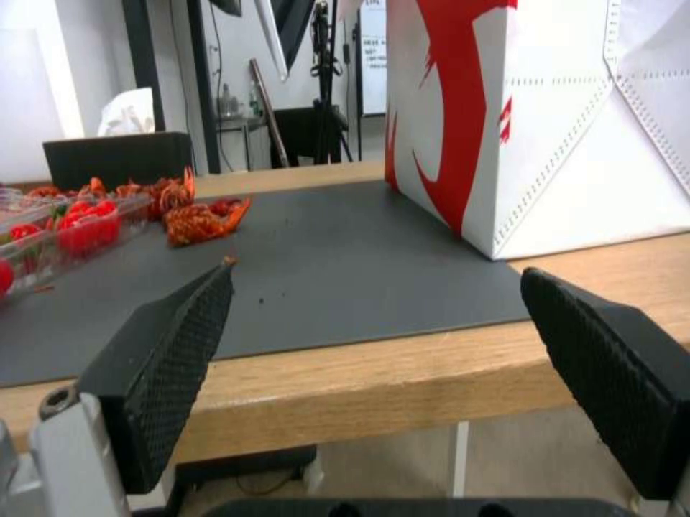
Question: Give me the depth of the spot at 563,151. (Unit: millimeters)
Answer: Around 253 millimeters

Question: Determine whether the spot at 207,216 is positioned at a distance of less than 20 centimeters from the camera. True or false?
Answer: False

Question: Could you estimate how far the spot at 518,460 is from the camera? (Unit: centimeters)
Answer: Around 117.3 centimeters

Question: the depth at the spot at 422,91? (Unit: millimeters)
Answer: Around 337 millimeters

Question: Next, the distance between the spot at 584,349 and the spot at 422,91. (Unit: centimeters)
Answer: Around 28.5 centimeters

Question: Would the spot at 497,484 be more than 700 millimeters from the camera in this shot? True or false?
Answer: True

